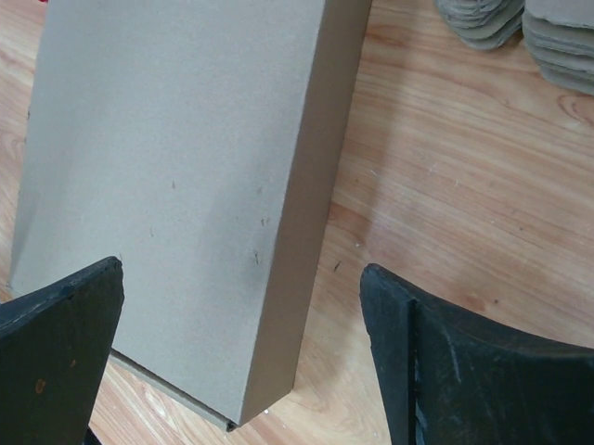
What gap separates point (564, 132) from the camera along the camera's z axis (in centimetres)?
18.5

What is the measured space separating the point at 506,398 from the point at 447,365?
0.062 feet

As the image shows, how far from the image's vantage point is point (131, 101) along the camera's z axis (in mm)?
226

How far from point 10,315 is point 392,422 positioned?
0.342 ft

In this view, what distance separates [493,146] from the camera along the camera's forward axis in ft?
0.65

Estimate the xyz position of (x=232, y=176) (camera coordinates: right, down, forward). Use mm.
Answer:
(-31, -22, 190)

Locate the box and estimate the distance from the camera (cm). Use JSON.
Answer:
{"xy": [174, 177], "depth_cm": 20.7}

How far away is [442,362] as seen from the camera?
85 mm

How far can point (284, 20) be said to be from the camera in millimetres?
179

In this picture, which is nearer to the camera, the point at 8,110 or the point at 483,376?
the point at 483,376

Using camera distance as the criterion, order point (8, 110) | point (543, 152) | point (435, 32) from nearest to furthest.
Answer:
1. point (543, 152)
2. point (435, 32)
3. point (8, 110)

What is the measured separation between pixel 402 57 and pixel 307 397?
198 mm

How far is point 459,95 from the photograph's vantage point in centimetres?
20.5

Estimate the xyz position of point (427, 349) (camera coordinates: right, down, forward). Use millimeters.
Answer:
(29, 29, 92)

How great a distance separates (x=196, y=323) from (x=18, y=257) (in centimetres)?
19.1

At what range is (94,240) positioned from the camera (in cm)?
23.8

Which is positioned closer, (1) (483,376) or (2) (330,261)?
(1) (483,376)

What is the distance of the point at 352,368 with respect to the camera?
0.736 feet
